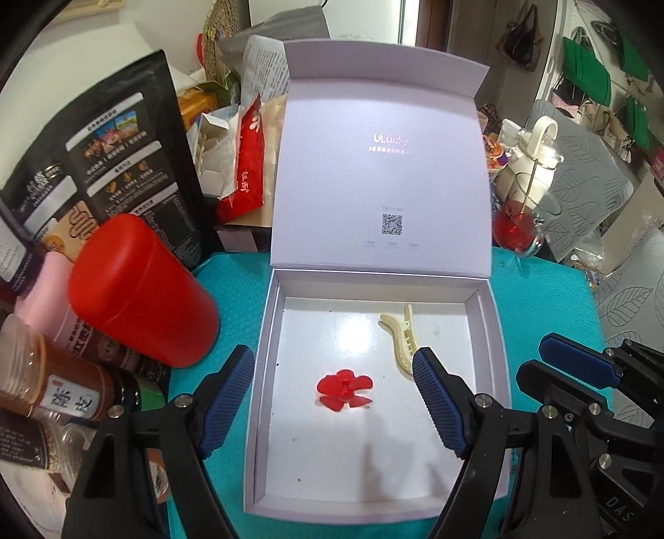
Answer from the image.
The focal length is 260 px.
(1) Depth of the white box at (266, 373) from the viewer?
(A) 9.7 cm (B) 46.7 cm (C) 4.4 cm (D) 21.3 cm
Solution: (D)
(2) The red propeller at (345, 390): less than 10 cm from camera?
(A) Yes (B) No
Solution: (B)
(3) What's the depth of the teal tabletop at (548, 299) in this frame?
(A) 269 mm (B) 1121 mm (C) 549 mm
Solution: (A)
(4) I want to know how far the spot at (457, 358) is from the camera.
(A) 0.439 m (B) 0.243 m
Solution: (B)
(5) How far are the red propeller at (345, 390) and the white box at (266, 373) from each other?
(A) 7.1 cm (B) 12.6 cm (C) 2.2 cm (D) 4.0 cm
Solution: (A)
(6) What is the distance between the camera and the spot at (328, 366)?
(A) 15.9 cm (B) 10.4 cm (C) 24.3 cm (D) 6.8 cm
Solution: (C)
